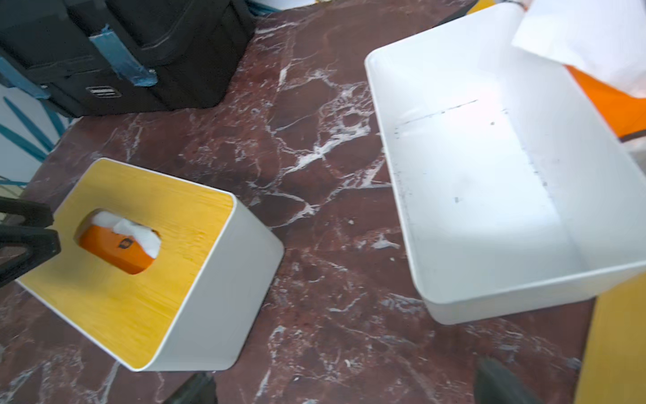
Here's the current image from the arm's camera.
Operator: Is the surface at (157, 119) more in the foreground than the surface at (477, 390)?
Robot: Nope
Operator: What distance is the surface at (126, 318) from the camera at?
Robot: 230 millimetres
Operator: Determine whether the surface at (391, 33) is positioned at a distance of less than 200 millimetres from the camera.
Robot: Nope
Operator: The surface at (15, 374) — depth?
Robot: 375 millimetres
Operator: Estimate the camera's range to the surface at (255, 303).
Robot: 290 millimetres
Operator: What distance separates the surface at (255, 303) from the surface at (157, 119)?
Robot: 383 millimetres
